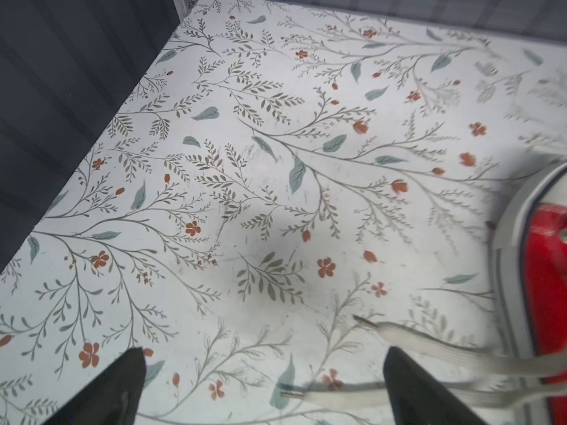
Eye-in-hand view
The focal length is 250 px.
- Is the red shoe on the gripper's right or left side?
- Right, I think.
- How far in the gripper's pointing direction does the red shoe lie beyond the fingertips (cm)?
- Approx. 9 centimeters.
